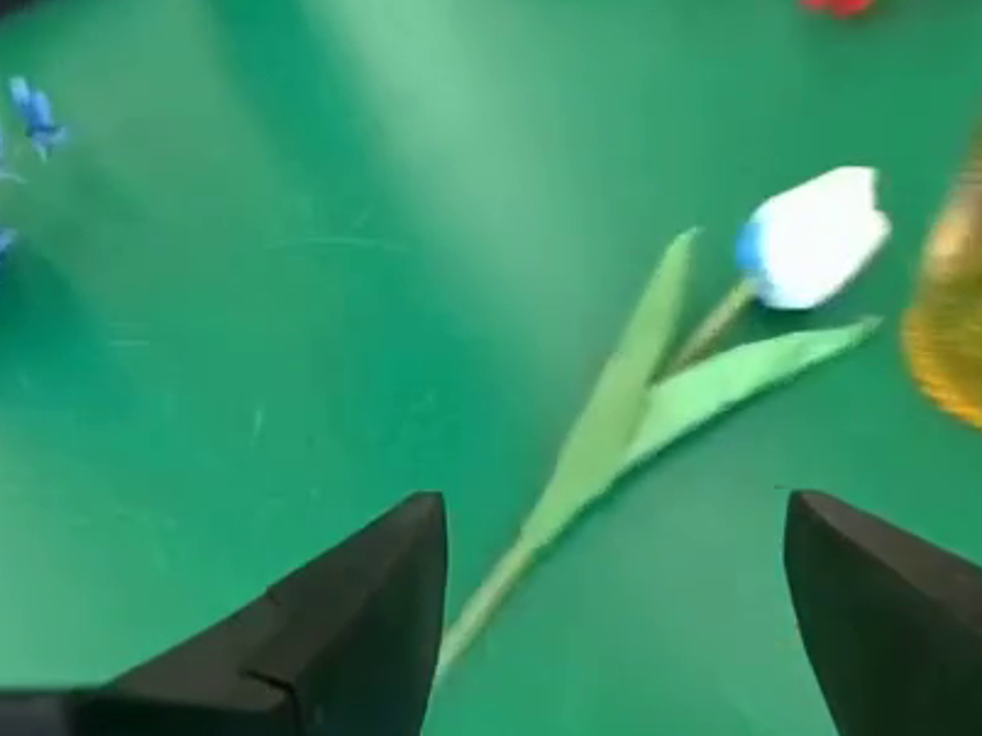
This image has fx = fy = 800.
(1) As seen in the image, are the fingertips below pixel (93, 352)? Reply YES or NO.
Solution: YES
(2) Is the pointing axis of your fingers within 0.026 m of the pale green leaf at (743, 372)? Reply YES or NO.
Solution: NO
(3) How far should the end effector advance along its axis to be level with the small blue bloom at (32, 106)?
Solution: 27.1 cm
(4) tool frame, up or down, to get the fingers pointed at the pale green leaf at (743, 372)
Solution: Down
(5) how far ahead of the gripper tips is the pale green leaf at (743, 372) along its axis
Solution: 12.9 cm
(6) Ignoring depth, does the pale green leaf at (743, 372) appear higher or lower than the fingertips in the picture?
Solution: Higher
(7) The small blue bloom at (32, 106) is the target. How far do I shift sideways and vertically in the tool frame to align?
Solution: Left by 23.2 cm / up by 5.4 cm
